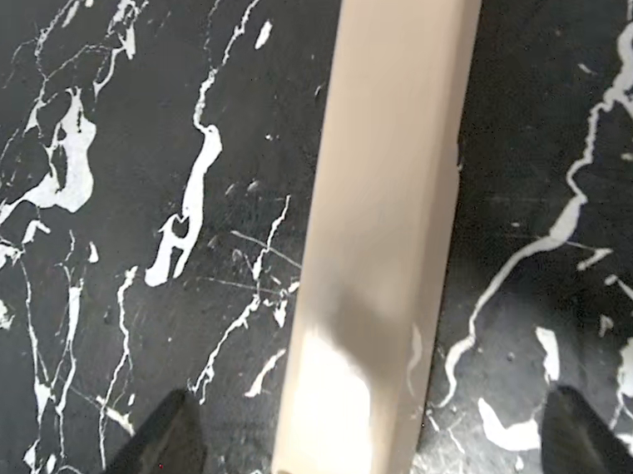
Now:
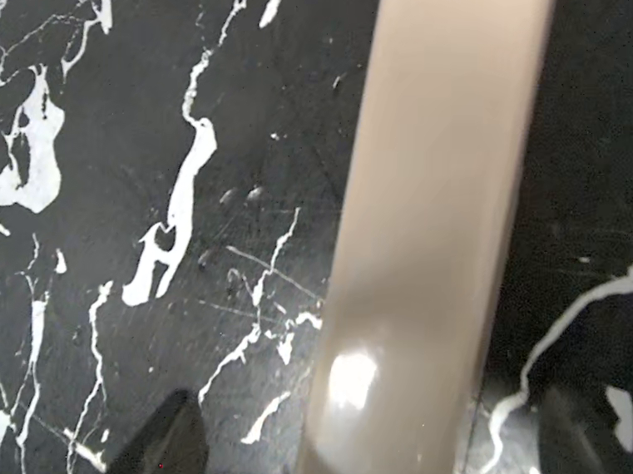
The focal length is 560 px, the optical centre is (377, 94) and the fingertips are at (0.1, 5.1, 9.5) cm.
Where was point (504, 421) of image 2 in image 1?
[457, 361]
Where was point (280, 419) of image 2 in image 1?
[277, 374]
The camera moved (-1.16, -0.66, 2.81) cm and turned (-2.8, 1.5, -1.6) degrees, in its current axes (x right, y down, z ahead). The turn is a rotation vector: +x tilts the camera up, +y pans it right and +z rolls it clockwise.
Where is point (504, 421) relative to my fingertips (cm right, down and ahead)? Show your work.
Match in image 1: (457, 361)
Lens distortion: small
Without the rotation = (457, 361) rotated by (2.8, -1.5, 1.6) degrees = (434, 329)
Disparity in y = 329 − 421 = -92 px
Pixels from centre = 329 − 94 = 235 px
Depth = (focal length × move down − pixels from centre × move ahead) / disparity = (560 × (-0.66) − 235 × 2.81) / (-92) = (-369.6 − 660.35) / (-92) = -1029.95 / (-92) = 11.2 cm
Right of the camera ≈ 2.6 cm
Down from the camera ≈ 6.1 cm
From the fingertips = (right, down, depth) − fingertips = (2.6, 6.1, 11.2) − (0.1, 5.1, 9.5) = (2.5, 1.0, 1.7) cm
Would closing now pinch that exact spot? maybe
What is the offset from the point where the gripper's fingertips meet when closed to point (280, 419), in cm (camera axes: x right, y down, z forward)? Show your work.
Match in image 1: (277, 374)
Lens distortion: small
Without the rotation = (277, 374) rotated by (2.8, -1.5, 1.6) degrees = (257, 339)
Disparity in y = 339 − 419 = -80 px
Pixels from centre = 339 − 94 = 245 px
Depth = (focal length × move down − pixels from centre × move ahead) / disparity = (560 × (-0.66) − 245 × 2.81) / (-80) = (-369.6 − 688.45) / (-80) = -1058.05 / (-80) = 13.2 cm
Right of the camera ≈ -2.3 cm
Down from the camera ≈ 7.1 cm
From the fingertips = (right, down, depth) − fingertips = (-2.3, 7.1, 13.2) − (0.1, 5.1, 9.5) = (-2.4, 2.0, 3.7) cm
Would closing now pinch that exact spot? no
